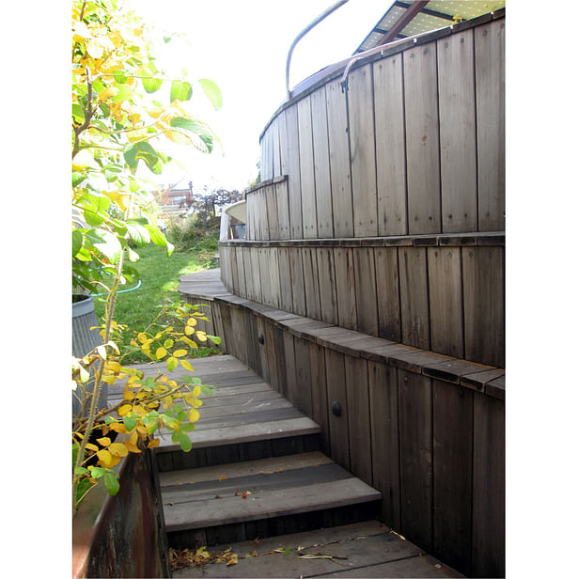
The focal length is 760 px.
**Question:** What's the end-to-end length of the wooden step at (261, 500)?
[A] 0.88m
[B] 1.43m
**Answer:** A

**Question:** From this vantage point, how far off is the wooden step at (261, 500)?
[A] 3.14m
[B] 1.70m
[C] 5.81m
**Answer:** A

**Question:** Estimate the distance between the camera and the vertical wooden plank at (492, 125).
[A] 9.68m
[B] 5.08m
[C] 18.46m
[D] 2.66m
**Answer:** D

